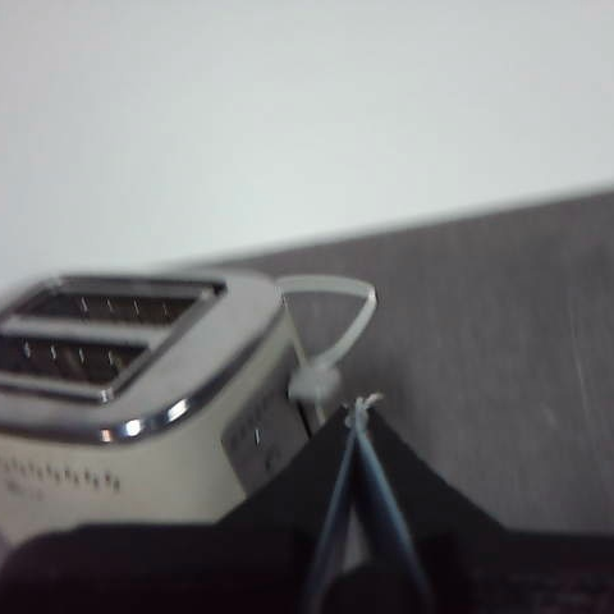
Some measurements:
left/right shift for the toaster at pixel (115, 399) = 12.6 cm left
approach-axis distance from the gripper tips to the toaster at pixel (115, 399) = 14.1 cm
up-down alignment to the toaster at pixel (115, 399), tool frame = 7.8 cm down
